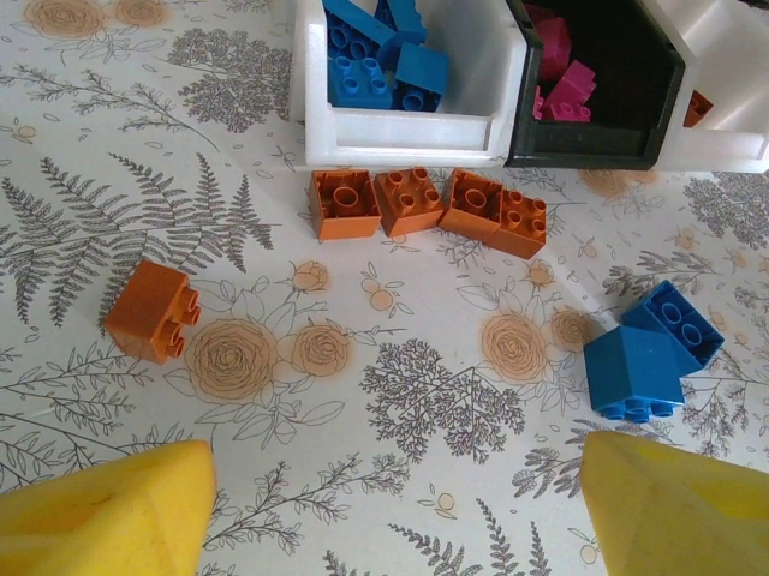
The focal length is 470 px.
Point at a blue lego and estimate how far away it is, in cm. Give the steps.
Position in the image: (666, 312)
Edges: (644, 300), (707, 363)
Size in the image = √((707 - 644)² + (363 - 300)²) = 89 px
Actual size ≈ 4.8 cm
Distance = focal length · actual size / size in the image = 470 · 4.8 / 89 = 25.3 cm
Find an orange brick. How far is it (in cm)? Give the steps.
Position in the image: (156, 303)
Edges: (120, 296), (180, 326)
Size in the image = √((180 - 120)² + (326 - 296)²) = 67 px
Actual size ≈ 2.5 cm
Distance = focal length · actual size / size in the image = 470 · 2.5 / 67 = 17.5 cm
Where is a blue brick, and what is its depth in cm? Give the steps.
Position in the image: (423, 66)
Edges: (395, 73), (444, 84)
Size in the image = √((444 - 395)² + (84 - 73)²) = 50 px
Actual size ≈ 3.2 cm
Distance = focal length · actual size / size in the image = 470 · 3.2 / 50 = 30.1 cm
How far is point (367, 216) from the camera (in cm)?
24.0
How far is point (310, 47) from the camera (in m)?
0.220
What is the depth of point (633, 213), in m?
0.338
